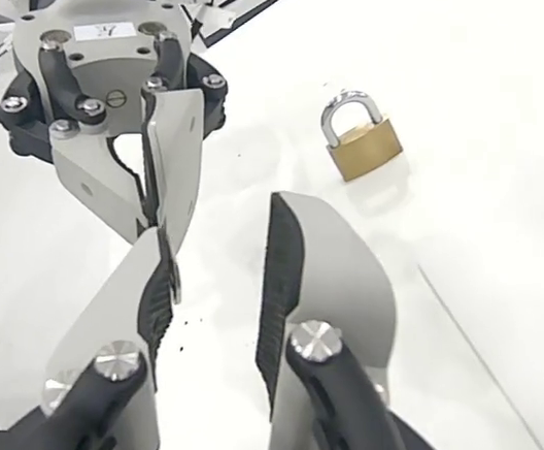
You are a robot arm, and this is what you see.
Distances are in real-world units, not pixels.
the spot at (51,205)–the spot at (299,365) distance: 2455 mm
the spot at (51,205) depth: 2295 mm
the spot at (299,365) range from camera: 84 mm
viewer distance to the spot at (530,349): 240 mm
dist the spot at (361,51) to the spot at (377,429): 421 mm
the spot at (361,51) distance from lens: 448 mm
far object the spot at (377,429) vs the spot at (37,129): the spot at (37,129)
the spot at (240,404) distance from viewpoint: 292 mm
